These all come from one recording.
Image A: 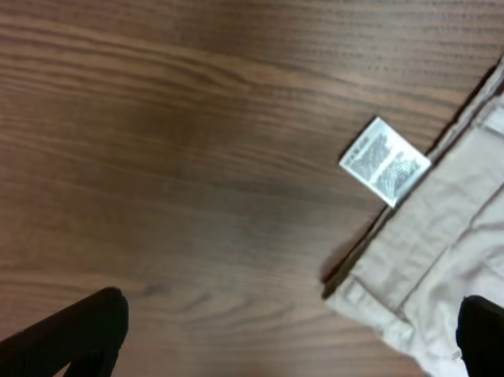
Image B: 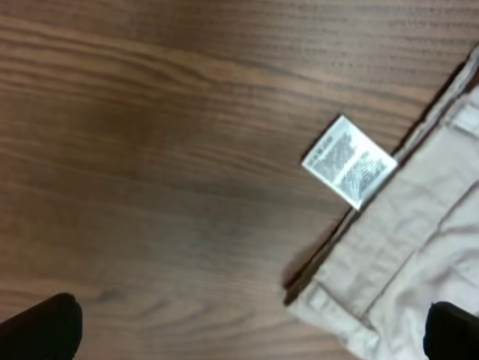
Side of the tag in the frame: right.
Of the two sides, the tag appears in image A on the right.
